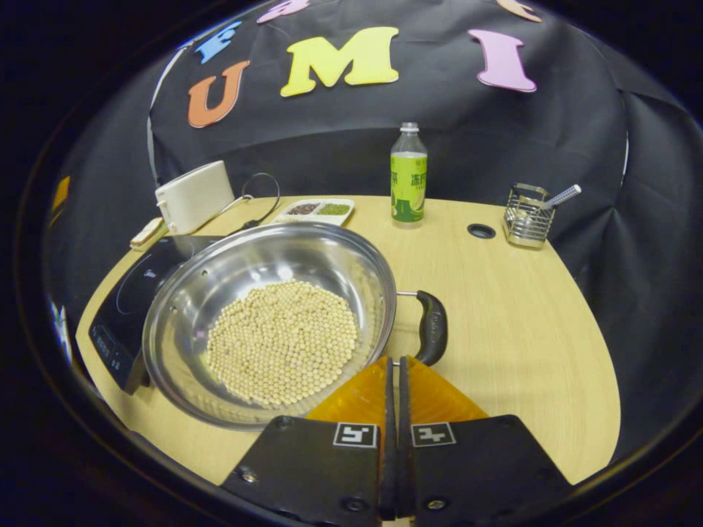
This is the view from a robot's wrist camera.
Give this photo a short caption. Gripper beside a pan of pale beans
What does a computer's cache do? It keeps frequently used data close at hand so that it can be fetched more quickly.
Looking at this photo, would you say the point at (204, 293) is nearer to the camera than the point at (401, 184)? Yep.
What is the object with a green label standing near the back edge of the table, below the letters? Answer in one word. Bottle
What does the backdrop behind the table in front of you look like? It is a black, cloth-like sheet with colourful letters on it.
